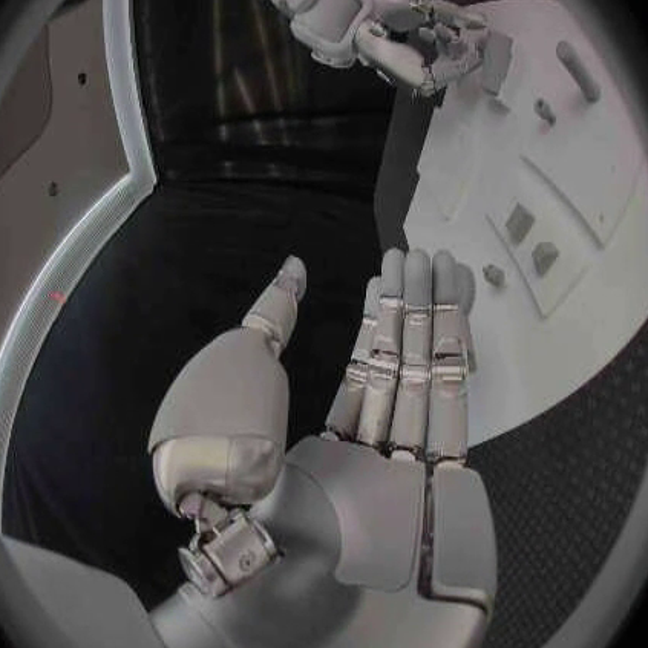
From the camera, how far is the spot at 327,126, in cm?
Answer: Roughly 101.1 centimeters.
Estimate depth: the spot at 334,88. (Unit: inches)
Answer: About 33.5 inches from the camera.
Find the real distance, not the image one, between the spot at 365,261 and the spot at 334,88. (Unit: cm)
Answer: Roughly 79.7 centimeters in a straight line.
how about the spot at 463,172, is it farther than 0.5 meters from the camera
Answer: nope
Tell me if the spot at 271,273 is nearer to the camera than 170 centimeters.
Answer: yep
